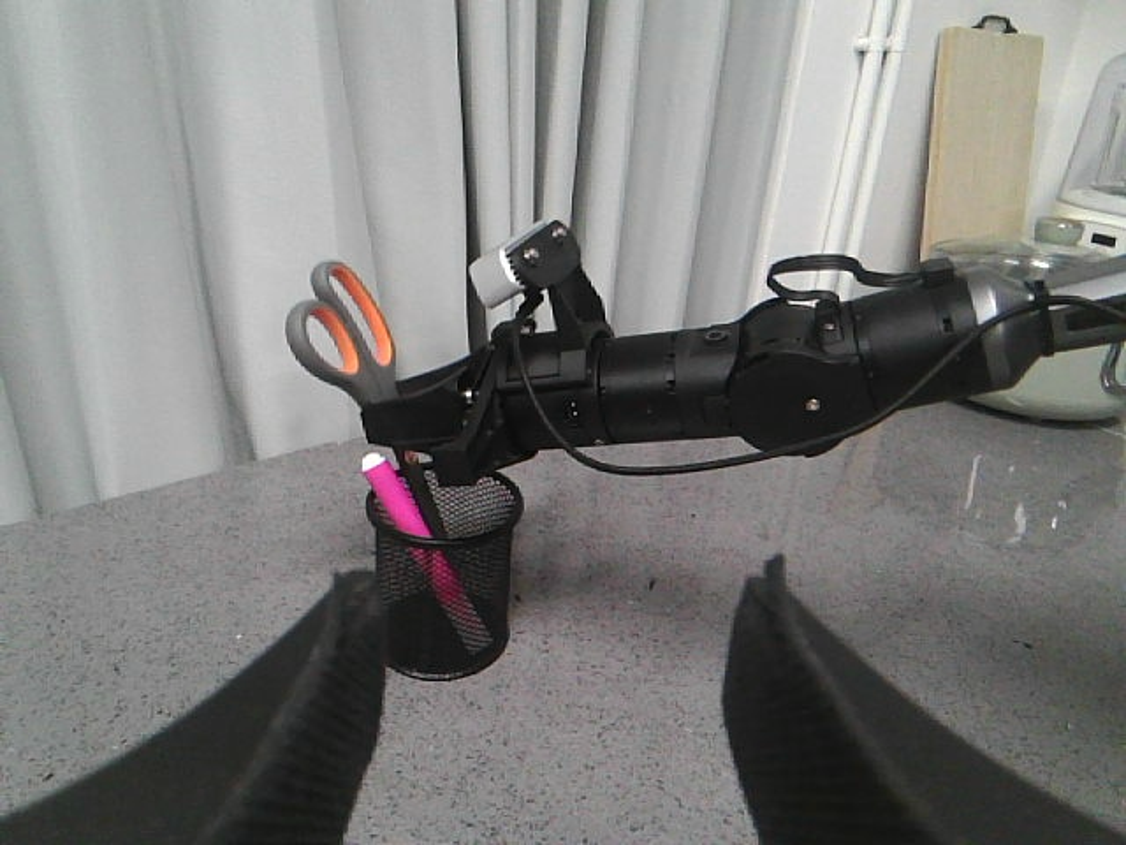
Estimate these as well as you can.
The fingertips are 283 millimeters off the tabletop.
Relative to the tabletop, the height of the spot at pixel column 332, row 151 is 246 millimeters.
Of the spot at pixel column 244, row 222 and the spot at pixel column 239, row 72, the spot at pixel column 239, row 72 is higher.
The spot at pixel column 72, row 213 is 213 millimeters above the tabletop.
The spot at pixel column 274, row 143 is 251 millimeters above the tabletop.
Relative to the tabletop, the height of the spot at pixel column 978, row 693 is 0 millimeters.
